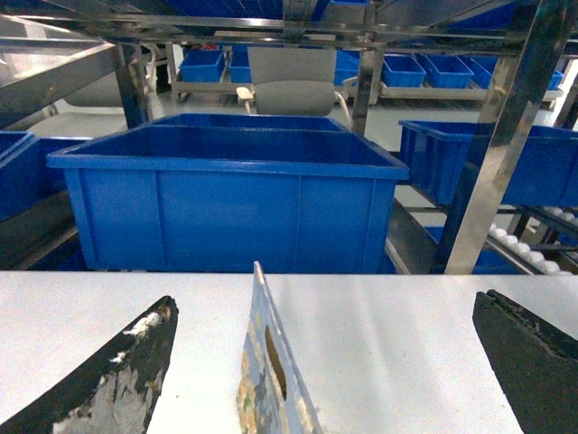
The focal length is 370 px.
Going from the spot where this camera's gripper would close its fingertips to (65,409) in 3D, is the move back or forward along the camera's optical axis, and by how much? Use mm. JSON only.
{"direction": "back", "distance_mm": 38}

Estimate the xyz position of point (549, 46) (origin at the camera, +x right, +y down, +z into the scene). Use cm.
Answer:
(22.5, -16.1, 33.0)

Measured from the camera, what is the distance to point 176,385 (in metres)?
0.333

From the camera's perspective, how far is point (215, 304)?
425 mm

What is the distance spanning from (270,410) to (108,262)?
0.403 meters

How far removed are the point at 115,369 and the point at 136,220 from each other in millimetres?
473

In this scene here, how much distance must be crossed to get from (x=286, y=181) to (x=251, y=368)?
0.875 ft

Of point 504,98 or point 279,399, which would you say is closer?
point 279,399

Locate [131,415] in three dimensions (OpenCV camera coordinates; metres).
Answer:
(-0.036, 0.041, 0.077)

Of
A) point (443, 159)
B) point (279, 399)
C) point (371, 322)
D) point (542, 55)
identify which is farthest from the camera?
point (443, 159)

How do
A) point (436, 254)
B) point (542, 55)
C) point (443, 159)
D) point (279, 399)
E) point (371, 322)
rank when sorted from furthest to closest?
point (443, 159) → point (436, 254) → point (371, 322) → point (542, 55) → point (279, 399)

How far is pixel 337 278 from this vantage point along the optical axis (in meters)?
0.463

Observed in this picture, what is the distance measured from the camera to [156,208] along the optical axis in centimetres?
49.4

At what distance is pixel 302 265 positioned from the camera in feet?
1.786

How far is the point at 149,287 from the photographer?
1.441 ft

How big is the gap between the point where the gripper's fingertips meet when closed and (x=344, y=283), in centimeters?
36.5

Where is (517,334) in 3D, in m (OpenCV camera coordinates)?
(0.052, 0.026, 0.087)

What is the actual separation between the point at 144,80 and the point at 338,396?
1.011m

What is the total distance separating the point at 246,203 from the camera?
499 millimetres

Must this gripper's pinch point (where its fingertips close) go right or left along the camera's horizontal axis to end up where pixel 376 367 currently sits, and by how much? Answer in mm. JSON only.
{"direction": "right", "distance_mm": 67}

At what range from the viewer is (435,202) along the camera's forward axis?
917 mm

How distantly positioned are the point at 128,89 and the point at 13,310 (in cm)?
82.6

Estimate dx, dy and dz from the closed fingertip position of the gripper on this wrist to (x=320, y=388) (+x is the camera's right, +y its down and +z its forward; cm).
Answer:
(1.0, 12.9, 23.7)

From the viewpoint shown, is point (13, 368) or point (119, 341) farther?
point (13, 368)

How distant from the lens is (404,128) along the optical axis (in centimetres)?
112.8

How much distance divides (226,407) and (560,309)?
39.5cm

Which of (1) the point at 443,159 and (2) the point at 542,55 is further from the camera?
(1) the point at 443,159
